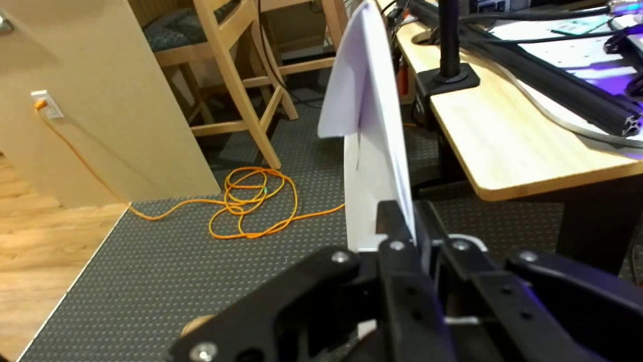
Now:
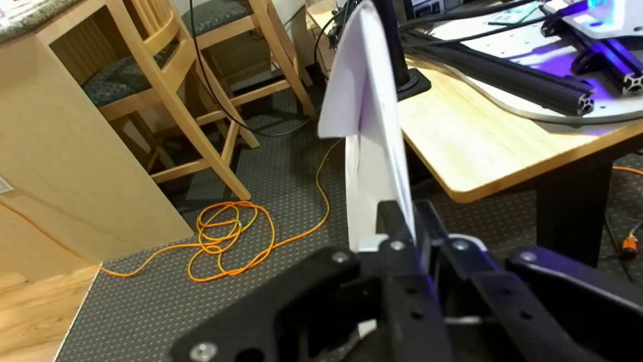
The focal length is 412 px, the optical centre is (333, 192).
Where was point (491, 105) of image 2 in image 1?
[536, 112]
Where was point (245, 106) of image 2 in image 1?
[291, 76]
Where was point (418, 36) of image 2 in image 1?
[476, 32]
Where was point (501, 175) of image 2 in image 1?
[530, 181]
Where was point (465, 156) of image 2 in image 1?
[499, 156]
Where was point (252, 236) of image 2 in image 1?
[275, 205]
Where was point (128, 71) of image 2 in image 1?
[188, 21]
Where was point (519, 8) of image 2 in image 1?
[587, 19]
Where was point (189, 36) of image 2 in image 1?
out of view
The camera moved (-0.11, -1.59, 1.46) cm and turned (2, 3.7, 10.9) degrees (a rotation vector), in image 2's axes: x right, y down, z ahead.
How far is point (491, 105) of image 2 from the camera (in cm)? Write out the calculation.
In image 1: (536, 112)
Lens distortion: small
Without the rotation = (536, 112) rotated by (-2, -3.7, -10.9) degrees = (486, 96)
Parallax in y = 96 − 105 = -9 px, too small to triangulate
Depth ≈ 53.5 cm
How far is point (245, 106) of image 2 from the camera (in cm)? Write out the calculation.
In image 1: (291, 76)
Lens distortion: small
Without the rotation = (291, 76) rotated by (-2, -3.7, -10.9) degrees = (245, 103)
Parallax in y = 103 − 106 = -3 px, too small to triangulate
Depth ≈ 245.0 cm
